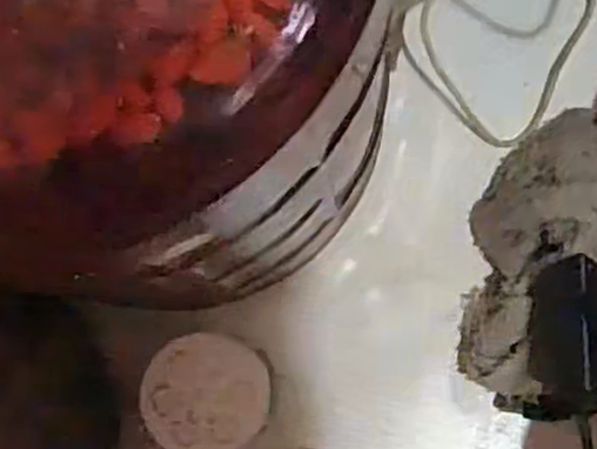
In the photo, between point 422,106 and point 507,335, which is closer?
point 507,335

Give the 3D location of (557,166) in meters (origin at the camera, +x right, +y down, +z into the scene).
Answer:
(0.138, -0.031, 0.438)

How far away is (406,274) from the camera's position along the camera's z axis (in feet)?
1.509

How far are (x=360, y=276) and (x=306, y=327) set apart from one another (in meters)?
0.041

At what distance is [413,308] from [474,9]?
0.569ft

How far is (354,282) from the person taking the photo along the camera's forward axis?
0.459 metres

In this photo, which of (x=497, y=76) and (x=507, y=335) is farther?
(x=497, y=76)

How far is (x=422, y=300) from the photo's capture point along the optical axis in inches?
18.09

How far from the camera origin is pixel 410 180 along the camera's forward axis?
18.52 inches

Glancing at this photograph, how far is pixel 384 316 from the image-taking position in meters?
0.459

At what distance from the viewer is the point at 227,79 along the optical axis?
20.3 cm

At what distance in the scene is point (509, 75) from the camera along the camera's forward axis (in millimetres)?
471

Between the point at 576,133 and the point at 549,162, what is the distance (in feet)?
0.070

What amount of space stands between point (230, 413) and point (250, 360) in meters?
0.028

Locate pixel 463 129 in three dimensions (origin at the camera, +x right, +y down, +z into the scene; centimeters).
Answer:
(9.3, -5.3, 46.6)

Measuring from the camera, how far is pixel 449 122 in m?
0.466

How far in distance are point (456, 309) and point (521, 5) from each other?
17.7 cm

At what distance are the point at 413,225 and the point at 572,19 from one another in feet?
0.487

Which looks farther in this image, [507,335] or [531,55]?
[531,55]

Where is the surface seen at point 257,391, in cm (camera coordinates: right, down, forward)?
(-2.0, 8.6, 42.9)

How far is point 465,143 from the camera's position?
0.465m
